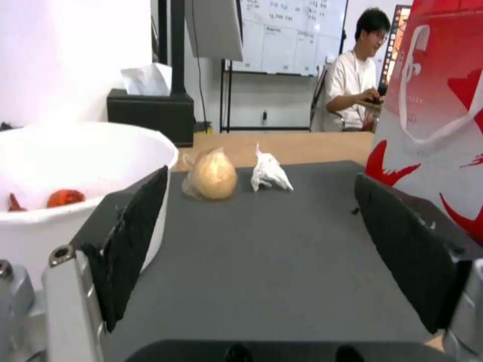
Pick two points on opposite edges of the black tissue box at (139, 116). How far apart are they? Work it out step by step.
True size: about 19.9 cm
Endpoints: (108, 115), (193, 120)
Size in the image = sqrt((193 - 108)^2 + (120 - 115)^2) = 85 px
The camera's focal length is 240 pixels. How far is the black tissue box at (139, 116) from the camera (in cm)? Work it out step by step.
Distance from the camera = focal length * true size / size in the image = 240 * 19.9 / 85 = 56.2 cm
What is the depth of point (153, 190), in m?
0.113
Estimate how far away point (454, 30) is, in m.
0.342
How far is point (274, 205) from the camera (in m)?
0.438
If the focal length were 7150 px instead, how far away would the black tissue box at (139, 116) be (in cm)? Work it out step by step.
Distance from the camera = focal length * true size / size in the image = 7150 * 19.9 / 85 = 1673.9 cm
